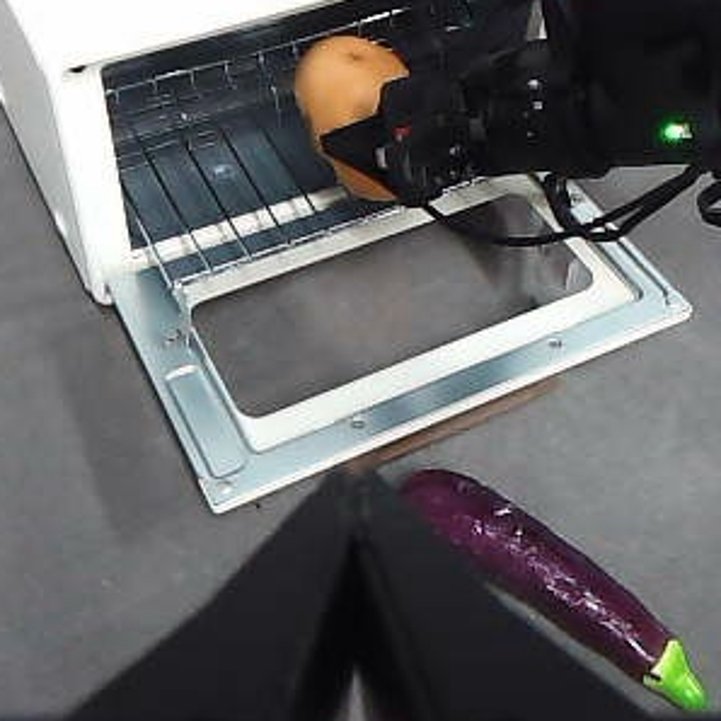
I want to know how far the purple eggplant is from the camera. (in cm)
53 cm.
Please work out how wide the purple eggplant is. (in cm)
3 cm.
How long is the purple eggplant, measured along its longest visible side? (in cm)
16 cm.
